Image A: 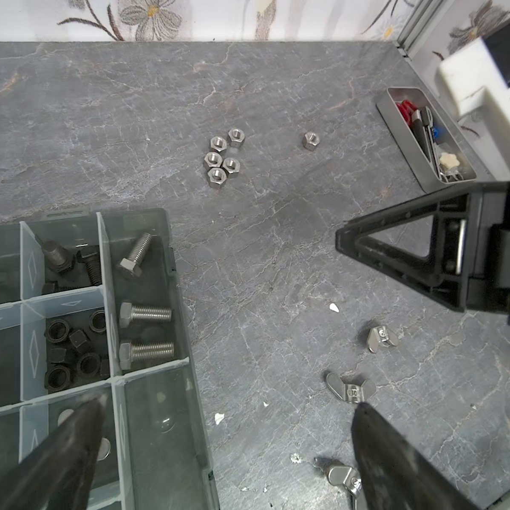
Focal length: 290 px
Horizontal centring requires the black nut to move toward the right.
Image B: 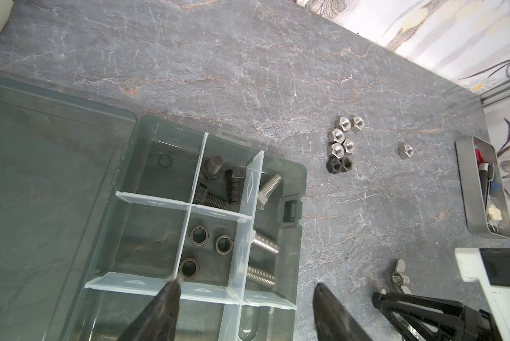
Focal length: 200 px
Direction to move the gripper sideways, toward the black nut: right.
